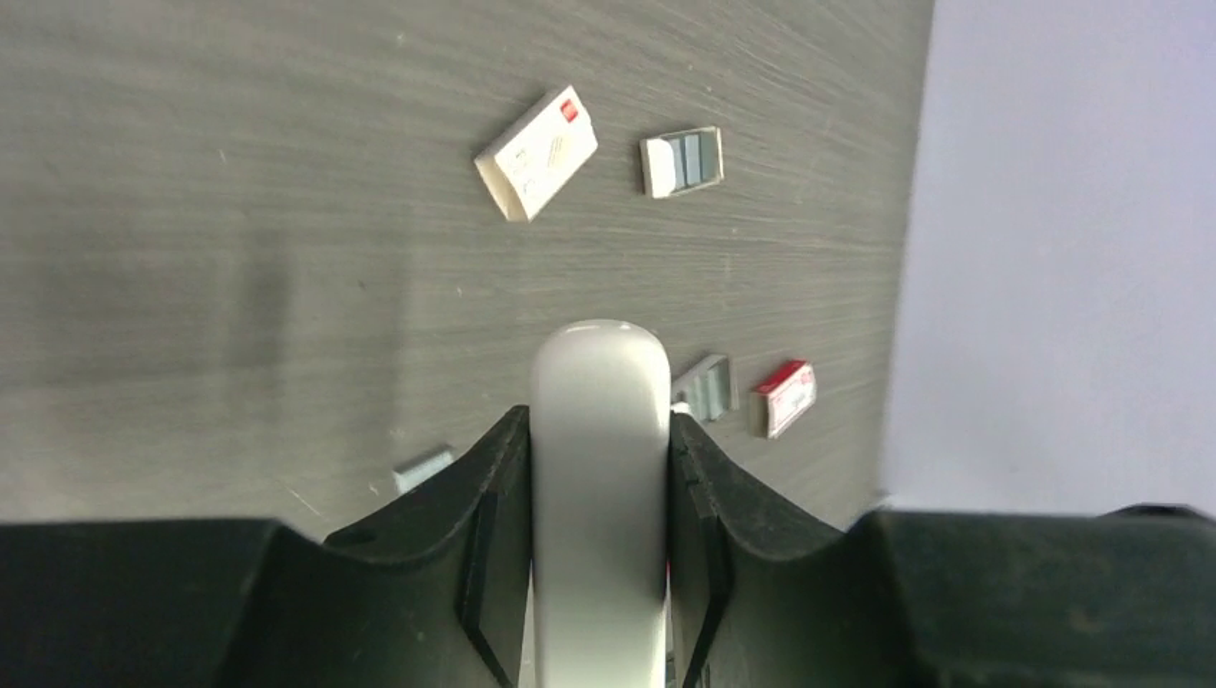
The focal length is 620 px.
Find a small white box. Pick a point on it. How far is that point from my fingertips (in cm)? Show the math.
Where the fingertips would meet: at (597, 422), depth ~ 14.9 cm
Small white box: at (538, 154), depth ~ 25.5 cm
Ahead = object depth - fingertip depth = 25.5 - 14.9 = 10.6 cm
Right of the fingertips ~ -2.6 cm
Down from the fingertips ~ -9.8 cm
Distance = sqrt(ahead**2 + right**2 + down**2) = sqrt(10.6**2 + (-2.6)**2 + (-9.8)**2) = 14.7 cm
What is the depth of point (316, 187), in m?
0.207
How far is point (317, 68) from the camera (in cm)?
20.2
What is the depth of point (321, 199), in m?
0.209
